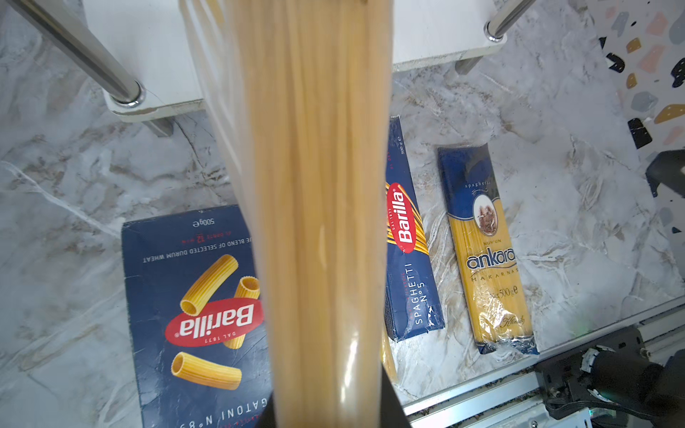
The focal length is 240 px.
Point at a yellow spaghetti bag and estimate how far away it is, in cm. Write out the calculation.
Position in the image: (486, 257)
Edges: (457, 257), (511, 245)
Span in pixels = √((511 - 457)² + (257 - 245)²) = 55 px
Actual span ≈ 8.1 cm
Distance from the camera = focal length × actual span / span in pixels = 240 × 8.1 / 55 = 35.3 cm
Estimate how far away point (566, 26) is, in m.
0.46
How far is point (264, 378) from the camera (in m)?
0.22
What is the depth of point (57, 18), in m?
0.16
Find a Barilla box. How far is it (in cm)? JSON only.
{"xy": [196, 314], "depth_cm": 21.6}
